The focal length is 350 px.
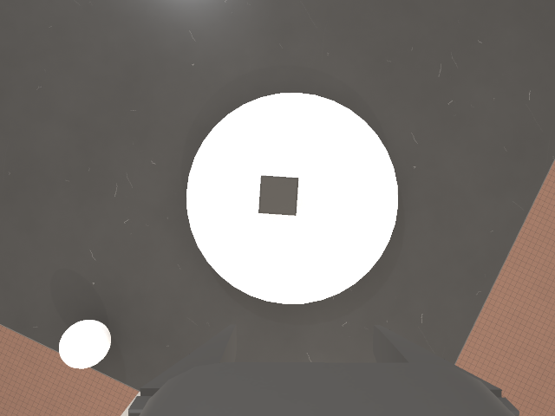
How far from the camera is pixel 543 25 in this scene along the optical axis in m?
0.310

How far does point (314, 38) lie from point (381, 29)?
0.061m

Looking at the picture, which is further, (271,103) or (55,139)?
(55,139)

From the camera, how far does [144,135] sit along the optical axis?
32.0 cm

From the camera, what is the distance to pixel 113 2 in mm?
319

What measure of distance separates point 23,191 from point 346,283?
0.307 m

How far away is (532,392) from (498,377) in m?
0.130

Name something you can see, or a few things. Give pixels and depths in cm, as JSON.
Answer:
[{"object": "plate", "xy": [327, 205], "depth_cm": 31.3}, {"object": "ball", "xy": [84, 344], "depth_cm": 28.7}, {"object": "block", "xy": [278, 195], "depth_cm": 28.3}]

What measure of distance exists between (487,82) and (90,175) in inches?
14.55

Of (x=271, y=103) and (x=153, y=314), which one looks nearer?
(x=271, y=103)

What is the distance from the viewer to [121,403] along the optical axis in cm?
125.8

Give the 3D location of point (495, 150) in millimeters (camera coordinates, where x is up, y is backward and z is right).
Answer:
(52, -312, 195)

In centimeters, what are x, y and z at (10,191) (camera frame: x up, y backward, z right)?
(1.6, -32.4, -24.8)

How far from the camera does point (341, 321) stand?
318 mm

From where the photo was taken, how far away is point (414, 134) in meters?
0.314

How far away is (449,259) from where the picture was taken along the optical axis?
315mm

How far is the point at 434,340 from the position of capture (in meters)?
0.317

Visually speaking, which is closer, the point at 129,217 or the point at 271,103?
the point at 271,103
